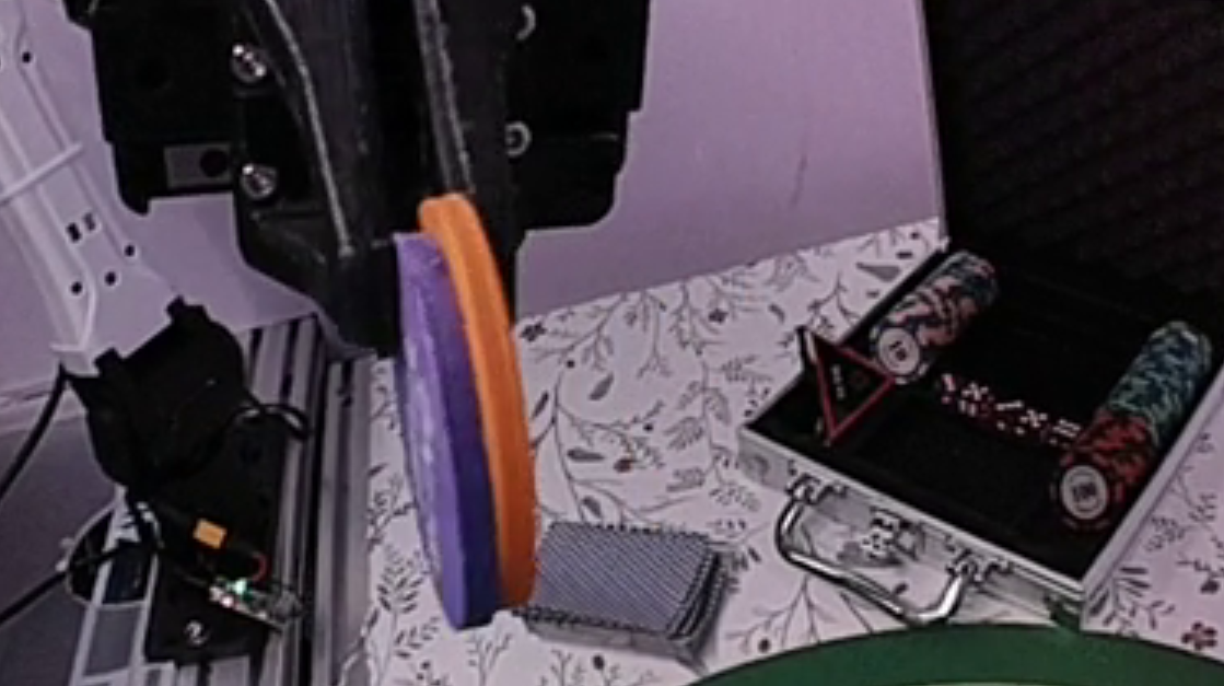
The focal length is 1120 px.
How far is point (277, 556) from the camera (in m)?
0.594
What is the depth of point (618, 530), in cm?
54.4
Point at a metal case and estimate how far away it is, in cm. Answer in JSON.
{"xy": [1100, 67], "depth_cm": 53.5}
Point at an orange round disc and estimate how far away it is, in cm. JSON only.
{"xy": [451, 221], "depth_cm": 11.5}
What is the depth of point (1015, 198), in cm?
63.1
